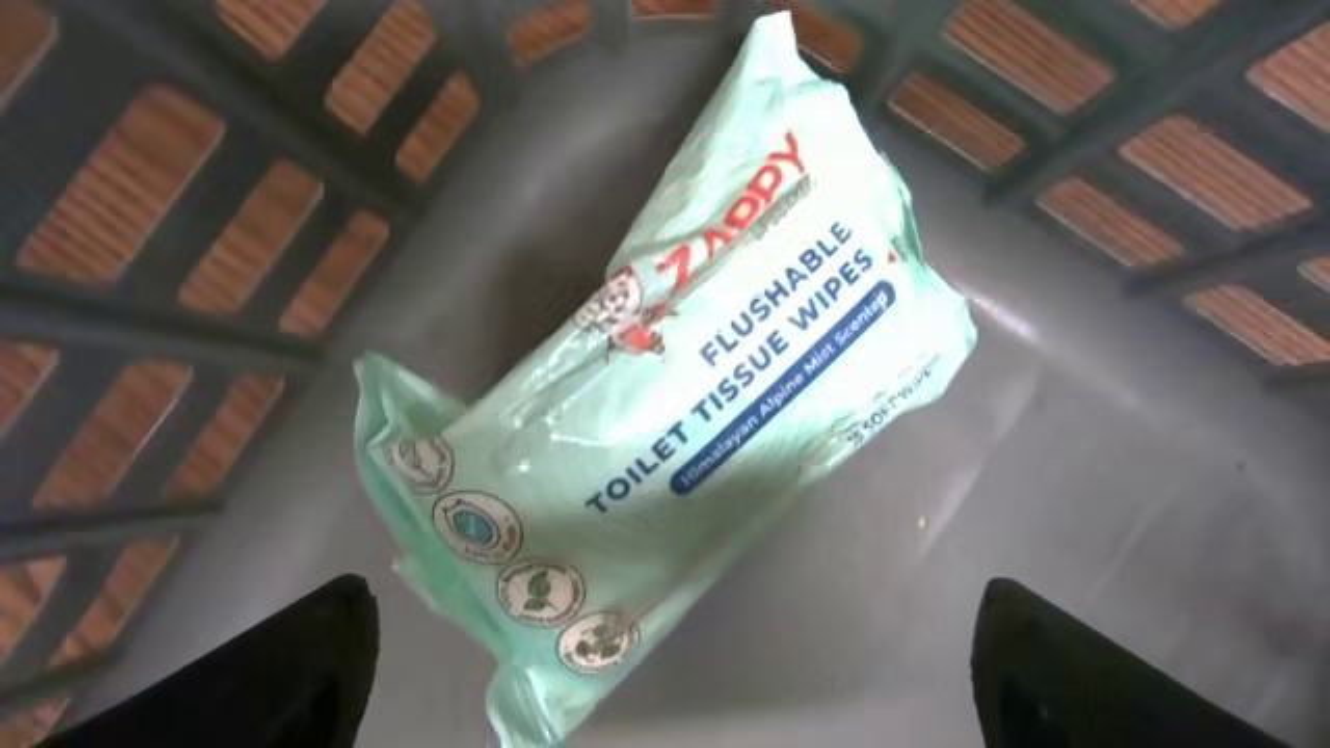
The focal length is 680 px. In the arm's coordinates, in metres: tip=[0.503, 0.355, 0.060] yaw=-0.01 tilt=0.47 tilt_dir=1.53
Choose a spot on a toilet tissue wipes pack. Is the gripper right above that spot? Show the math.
Toilet tissue wipes pack: at (666, 395)
Going straight down, the gripper lands at: (659, 582)
Error right in the picture ≈ 0.001 m
Error up in the picture ≈ 0.031 m
Picture right, in the arm's axes = (cos(yaw), sin(yaw)) = (cos(-0.01), sin(-0.01)) = (1.000, -0.010)
Picture up, in the arm's axes = (-sin(yaw), cos(yaw)) = (0.010, 1.000)
Move = error right · picture right + error up · picture up = 0.001 · (1.000, -0.010) + 0.031 · (0.010, 1.000) = (0.001, 0.031) m
Goal = tip + move = (0.503, 0.355) + (0.001, 0.031) = (0.504, 0.386) m
Length of the move = √(0.001² + 0.031²) = 0.031 m
Lined up (within 0.02 m)? 0.031 ≥ 0.02, so no
